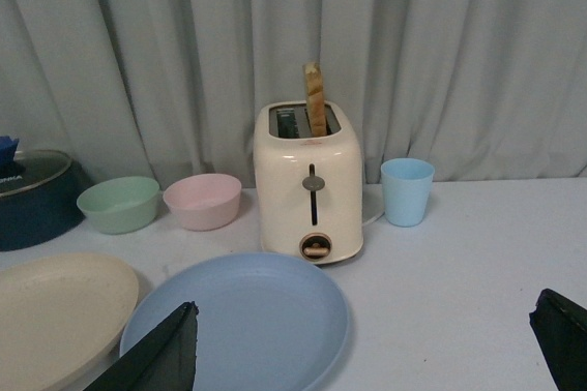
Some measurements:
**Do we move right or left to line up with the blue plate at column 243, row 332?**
left

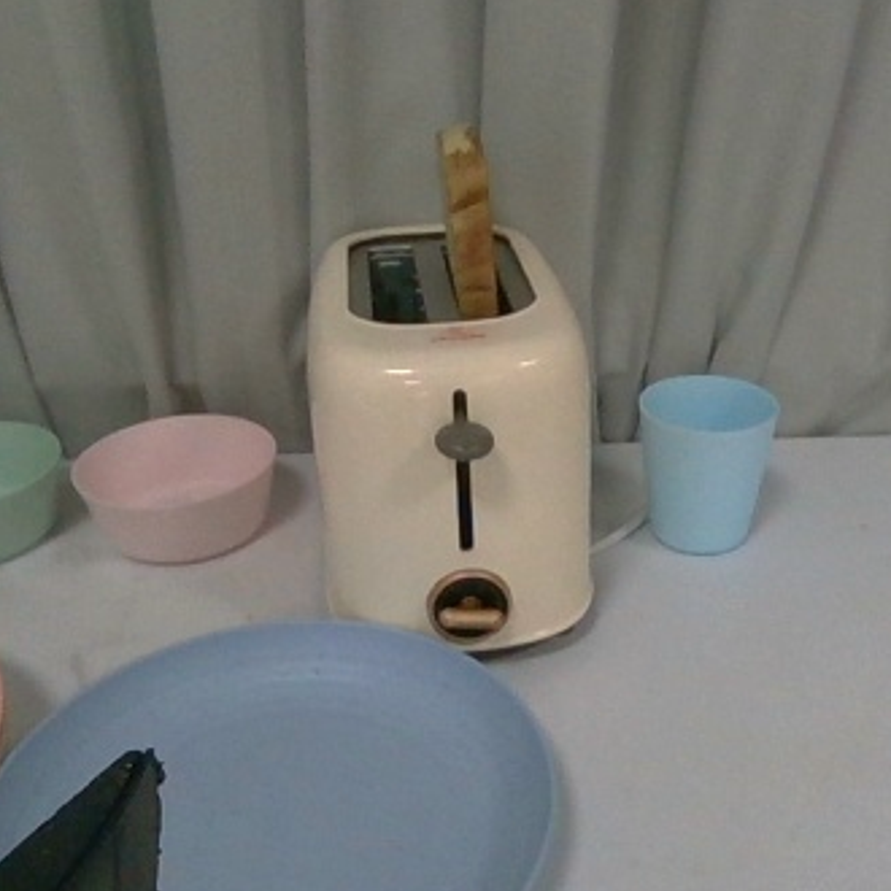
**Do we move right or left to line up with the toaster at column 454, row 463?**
left

